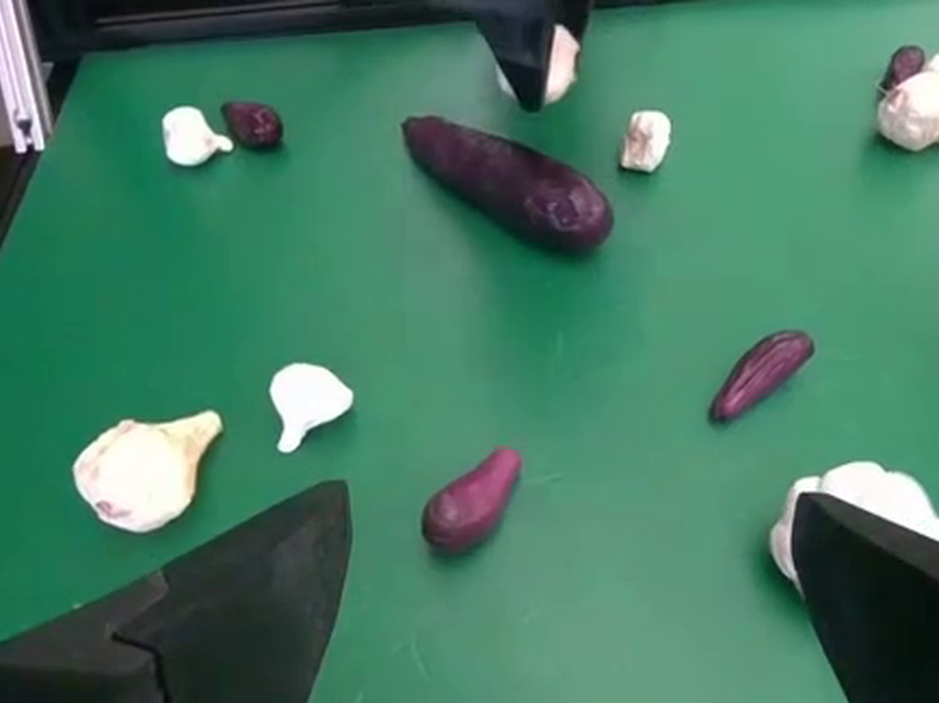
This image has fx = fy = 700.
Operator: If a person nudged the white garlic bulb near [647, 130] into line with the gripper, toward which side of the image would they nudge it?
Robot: left
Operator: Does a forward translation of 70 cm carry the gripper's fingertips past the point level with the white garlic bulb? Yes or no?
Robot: yes
